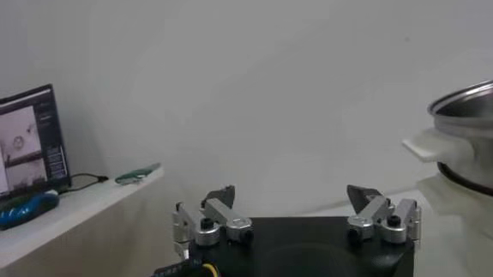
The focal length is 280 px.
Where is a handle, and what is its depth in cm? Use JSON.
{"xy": [437, 147], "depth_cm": 27.9}
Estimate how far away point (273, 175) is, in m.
0.68
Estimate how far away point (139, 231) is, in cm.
76.0
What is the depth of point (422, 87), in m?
0.60
